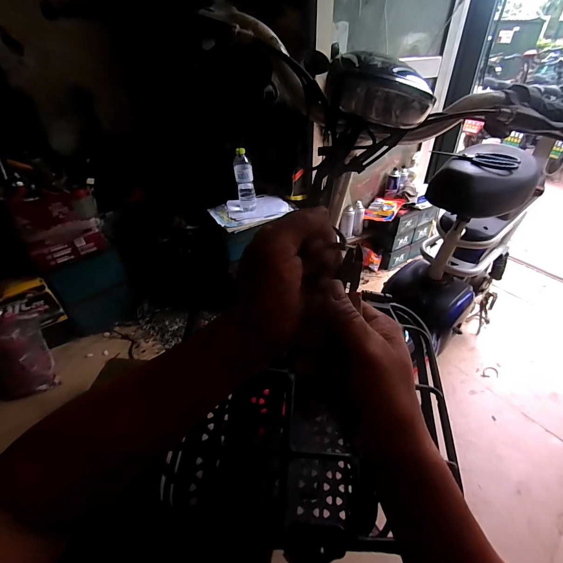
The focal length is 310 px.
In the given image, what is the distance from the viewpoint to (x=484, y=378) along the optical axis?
3.544 feet

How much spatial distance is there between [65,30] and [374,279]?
1.609 metres

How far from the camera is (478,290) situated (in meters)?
1.073

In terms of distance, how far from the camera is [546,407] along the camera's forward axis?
39.07 inches

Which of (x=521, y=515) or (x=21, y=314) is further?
(x=21, y=314)

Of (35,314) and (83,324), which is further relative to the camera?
(83,324)

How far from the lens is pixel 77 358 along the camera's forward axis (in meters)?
1.202

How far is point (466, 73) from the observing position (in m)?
1.397

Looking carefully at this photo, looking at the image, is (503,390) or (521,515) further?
(503,390)

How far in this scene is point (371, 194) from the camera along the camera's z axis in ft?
4.891

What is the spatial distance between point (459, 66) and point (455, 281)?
120.1cm

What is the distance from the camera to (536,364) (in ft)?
3.611

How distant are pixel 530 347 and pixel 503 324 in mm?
119

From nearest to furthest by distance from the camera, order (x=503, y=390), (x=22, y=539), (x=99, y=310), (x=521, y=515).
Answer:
(x=22, y=539), (x=521, y=515), (x=503, y=390), (x=99, y=310)

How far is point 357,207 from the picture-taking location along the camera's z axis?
142.3cm

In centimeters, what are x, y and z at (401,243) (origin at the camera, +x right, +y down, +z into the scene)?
(61.0, -19.7, 149.8)

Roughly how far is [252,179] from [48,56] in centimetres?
93.3

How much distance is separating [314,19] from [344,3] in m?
0.129

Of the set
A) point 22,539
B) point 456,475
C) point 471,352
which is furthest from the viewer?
point 471,352

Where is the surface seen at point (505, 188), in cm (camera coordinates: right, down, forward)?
(52.7, -22.2, 67.1)

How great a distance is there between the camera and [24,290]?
1.066 metres

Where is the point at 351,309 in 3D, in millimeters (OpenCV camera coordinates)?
(57, 21, 242)

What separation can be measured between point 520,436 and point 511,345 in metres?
0.366
